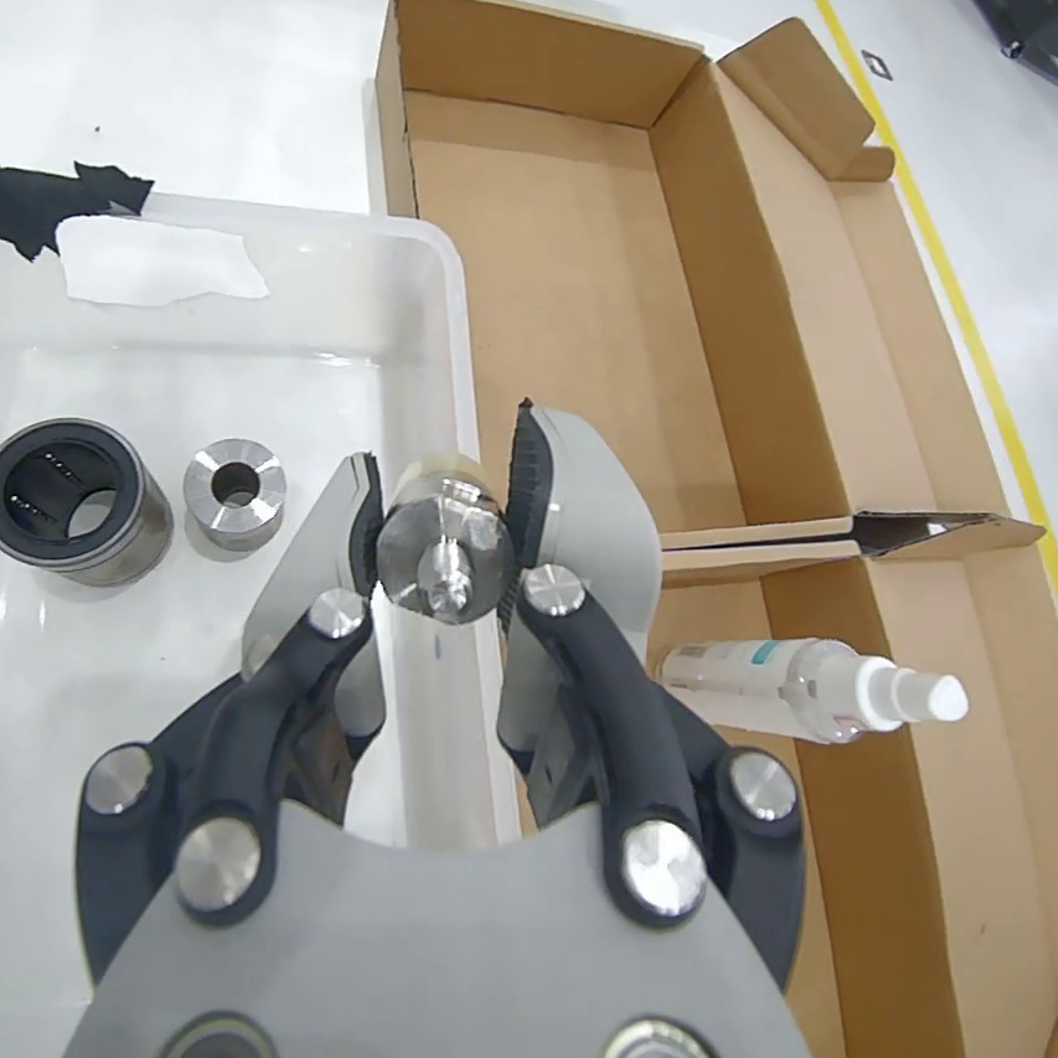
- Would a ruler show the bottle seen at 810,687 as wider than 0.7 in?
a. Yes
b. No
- a. Yes
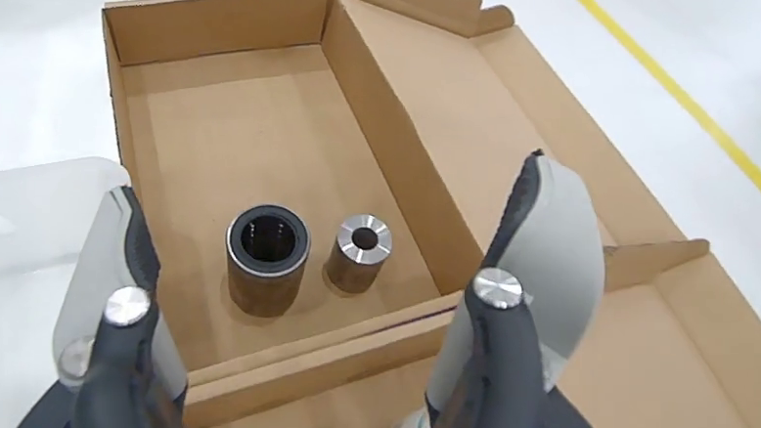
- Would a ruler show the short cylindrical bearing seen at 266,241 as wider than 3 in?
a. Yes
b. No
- b. No
